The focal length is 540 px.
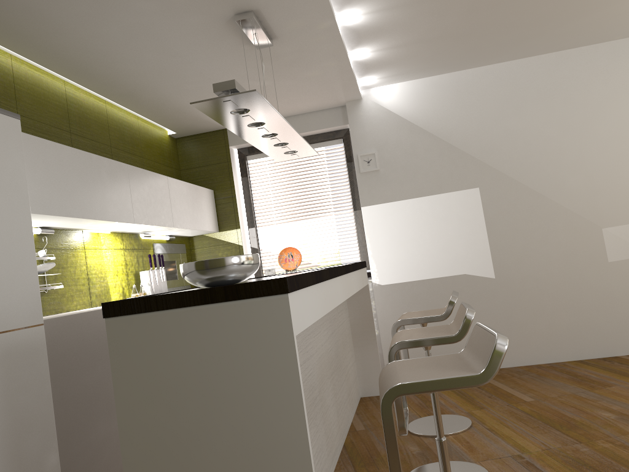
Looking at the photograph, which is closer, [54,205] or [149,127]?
[54,205]

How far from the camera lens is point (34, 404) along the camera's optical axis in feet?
8.05

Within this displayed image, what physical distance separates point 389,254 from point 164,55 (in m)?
2.66

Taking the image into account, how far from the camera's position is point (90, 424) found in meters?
2.83

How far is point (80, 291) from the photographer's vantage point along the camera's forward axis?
368 centimetres

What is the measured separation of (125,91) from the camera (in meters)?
4.13

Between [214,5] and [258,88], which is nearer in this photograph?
[214,5]

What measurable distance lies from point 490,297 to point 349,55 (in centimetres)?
247

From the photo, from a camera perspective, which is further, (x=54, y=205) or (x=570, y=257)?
(x=570, y=257)

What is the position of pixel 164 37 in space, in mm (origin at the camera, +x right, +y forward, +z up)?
(-914, 3329, 1215)

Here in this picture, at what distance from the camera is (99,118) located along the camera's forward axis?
4.25 metres

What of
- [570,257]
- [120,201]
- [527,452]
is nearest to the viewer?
[527,452]

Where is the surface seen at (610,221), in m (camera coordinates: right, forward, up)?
(2.61, 4.79, 0.13)

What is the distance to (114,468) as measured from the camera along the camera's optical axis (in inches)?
117

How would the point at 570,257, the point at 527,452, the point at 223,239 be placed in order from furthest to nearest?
the point at 223,239 > the point at 570,257 > the point at 527,452

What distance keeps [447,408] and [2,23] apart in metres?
3.69

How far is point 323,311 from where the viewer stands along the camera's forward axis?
2334 millimetres

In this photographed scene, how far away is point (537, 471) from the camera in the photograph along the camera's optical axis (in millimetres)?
2686

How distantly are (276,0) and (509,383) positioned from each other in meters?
3.34

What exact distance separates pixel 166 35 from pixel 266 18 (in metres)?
0.62

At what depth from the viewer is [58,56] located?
3.38 metres

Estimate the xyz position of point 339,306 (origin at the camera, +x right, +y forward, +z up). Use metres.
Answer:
(0.20, 4.22, -0.55)

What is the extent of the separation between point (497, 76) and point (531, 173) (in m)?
0.95
